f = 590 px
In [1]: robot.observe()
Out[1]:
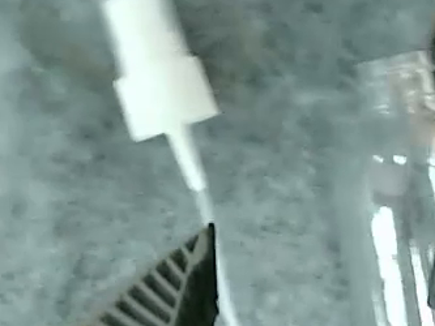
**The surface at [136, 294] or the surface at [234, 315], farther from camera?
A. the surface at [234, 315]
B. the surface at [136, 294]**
A. the surface at [234, 315]

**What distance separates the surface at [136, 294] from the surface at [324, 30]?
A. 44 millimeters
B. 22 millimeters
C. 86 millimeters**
C. 86 millimeters

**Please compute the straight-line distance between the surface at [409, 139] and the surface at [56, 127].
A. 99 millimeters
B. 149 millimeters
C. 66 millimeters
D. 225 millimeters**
A. 99 millimeters

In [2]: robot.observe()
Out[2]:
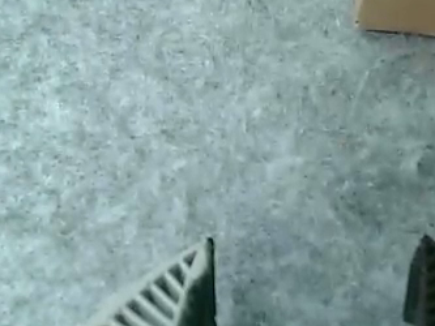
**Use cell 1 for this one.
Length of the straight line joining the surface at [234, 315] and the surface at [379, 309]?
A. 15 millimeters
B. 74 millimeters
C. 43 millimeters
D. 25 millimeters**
C. 43 millimeters

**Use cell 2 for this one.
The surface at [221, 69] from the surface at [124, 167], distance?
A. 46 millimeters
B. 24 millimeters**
A. 46 millimeters

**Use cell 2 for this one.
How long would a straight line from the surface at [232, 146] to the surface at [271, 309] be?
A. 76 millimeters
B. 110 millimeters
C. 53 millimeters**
C. 53 millimeters

